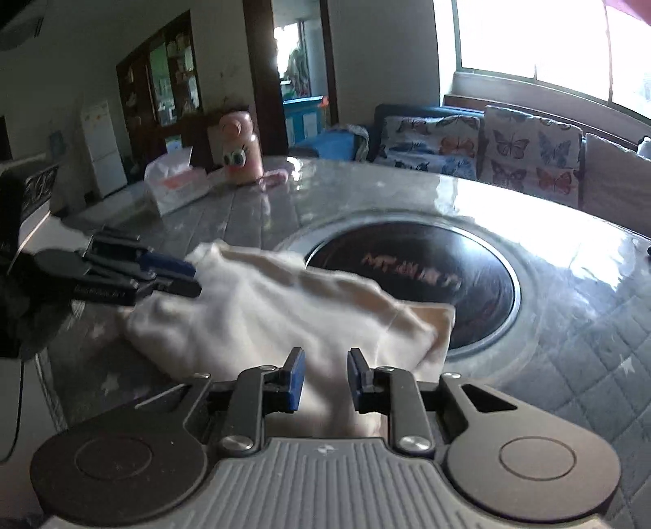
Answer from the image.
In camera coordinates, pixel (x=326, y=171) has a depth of 61 cm.
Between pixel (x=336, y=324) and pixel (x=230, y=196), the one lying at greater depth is pixel (x=230, y=196).
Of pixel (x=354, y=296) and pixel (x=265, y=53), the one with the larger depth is pixel (x=265, y=53).
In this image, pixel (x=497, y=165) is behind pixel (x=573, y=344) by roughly 122 cm.
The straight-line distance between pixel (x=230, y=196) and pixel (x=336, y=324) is 41 cm.
